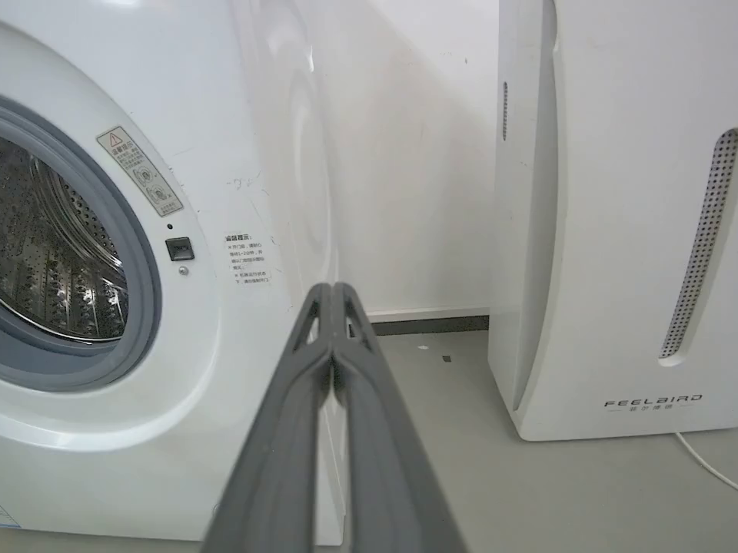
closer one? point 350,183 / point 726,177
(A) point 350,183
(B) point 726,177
(B) point 726,177
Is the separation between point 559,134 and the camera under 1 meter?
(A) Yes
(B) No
(A) Yes
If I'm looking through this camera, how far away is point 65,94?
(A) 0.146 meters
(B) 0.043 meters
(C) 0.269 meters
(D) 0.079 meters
(C) 0.269 meters
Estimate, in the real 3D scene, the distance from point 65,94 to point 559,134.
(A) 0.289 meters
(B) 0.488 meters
(B) 0.488 meters
